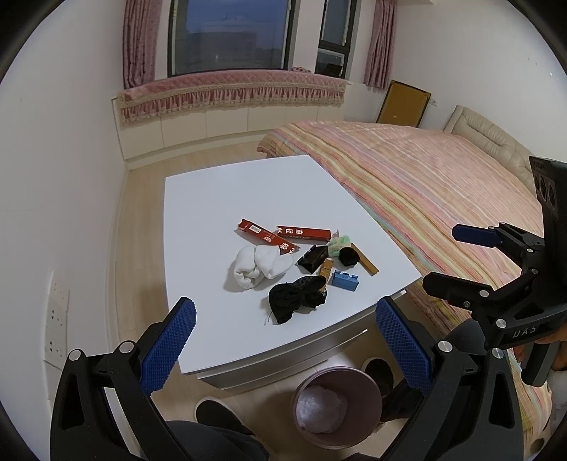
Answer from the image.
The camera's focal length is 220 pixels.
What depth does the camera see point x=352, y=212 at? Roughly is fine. Roughly 37cm
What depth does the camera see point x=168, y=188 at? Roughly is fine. Roughly 38cm
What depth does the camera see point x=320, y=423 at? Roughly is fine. Roughly 46cm
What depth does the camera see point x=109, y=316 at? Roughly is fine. Roughly 57cm
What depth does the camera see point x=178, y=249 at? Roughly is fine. Roughly 28cm
